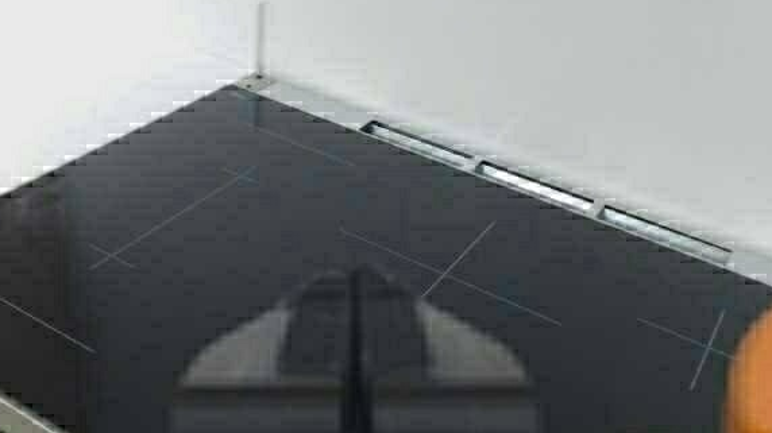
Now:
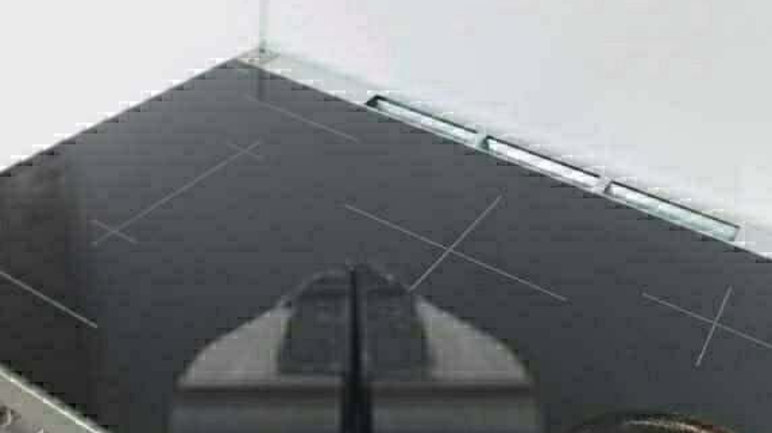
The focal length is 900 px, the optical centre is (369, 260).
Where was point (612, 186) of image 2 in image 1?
[605, 211]
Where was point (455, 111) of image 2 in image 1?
[443, 133]
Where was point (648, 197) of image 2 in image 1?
[636, 219]
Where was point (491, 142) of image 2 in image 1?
[484, 166]
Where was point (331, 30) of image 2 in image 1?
[325, 54]
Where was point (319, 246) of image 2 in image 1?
[315, 269]
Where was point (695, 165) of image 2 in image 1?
[685, 188]
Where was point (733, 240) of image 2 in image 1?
[723, 262]
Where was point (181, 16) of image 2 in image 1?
[176, 40]
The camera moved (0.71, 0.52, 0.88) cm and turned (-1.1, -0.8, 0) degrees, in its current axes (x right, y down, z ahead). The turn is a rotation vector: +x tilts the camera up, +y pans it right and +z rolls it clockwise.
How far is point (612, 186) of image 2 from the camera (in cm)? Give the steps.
Match in image 1: (605, 211)
Lens distortion: small
Without the rotation = (605, 211) rotated by (1.1, 0.8, 0) degrees = (619, 193)
Parallax in x = 619 - 612 = 7 px, too small to triangulate
Estimated depth: about 92.6 cm
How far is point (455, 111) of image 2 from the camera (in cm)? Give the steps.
Match in image 1: (443, 133)
Lens distortion: small
Without the rotation = (443, 133) rotated by (1.1, 0.8, 0) degrees = (456, 115)
Parallax in y = 115 - 111 = 4 px, too small to triangulate
Estimated depth: about 101.1 cm
